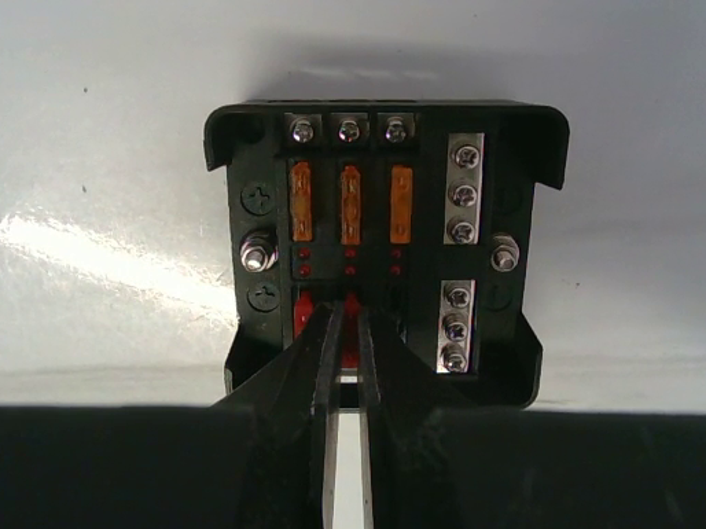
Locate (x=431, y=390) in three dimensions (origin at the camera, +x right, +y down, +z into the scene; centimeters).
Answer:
(1.2, 2.0, 8.6)

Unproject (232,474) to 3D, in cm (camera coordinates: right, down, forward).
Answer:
(-0.9, 1.6, 4.1)

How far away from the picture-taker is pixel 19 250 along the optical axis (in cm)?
17.0

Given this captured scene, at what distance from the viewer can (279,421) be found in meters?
0.071

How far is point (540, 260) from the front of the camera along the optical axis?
17.2cm

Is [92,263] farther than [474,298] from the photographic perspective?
Yes

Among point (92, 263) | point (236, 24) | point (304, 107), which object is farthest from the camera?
point (92, 263)

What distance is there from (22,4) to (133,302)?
3.58 inches

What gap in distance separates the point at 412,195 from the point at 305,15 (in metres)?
0.059

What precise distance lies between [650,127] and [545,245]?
46 millimetres

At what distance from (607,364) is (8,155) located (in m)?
0.205

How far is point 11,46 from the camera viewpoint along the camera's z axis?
0.147 meters

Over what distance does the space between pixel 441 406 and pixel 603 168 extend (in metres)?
0.115

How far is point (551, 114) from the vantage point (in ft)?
0.398

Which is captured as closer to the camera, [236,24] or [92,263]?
[236,24]

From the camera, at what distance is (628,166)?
0.529 feet

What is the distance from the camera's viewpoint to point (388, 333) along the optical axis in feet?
0.382

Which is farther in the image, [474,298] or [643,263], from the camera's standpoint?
[643,263]

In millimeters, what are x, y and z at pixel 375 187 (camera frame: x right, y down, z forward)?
(6, -19, 134)

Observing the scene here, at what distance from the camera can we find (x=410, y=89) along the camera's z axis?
15.2 cm

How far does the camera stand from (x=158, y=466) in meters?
0.032

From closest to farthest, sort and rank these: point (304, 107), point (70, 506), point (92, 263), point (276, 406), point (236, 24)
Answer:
point (70, 506), point (276, 406), point (304, 107), point (236, 24), point (92, 263)

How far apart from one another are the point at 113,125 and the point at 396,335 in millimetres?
104
